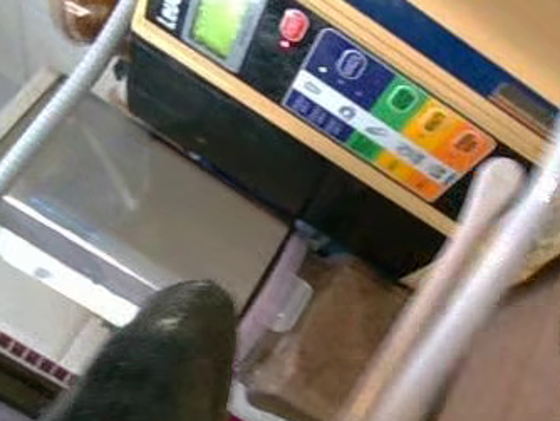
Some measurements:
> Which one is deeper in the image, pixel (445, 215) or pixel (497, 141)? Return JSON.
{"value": "pixel (445, 215)"}
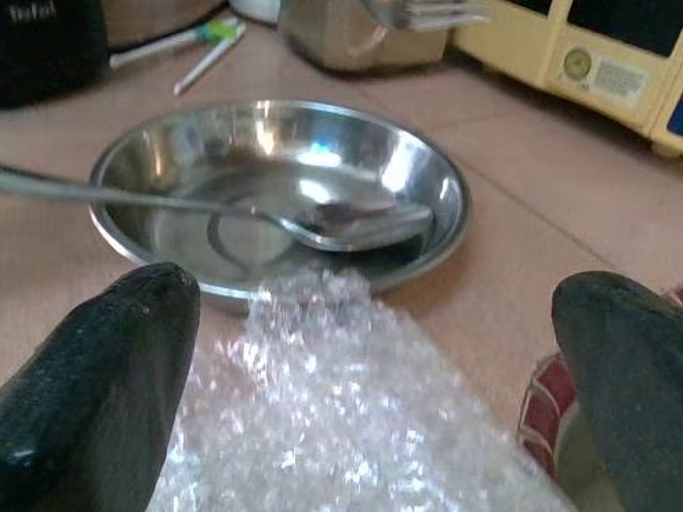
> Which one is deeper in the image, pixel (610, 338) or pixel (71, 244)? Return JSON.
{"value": "pixel (71, 244)"}
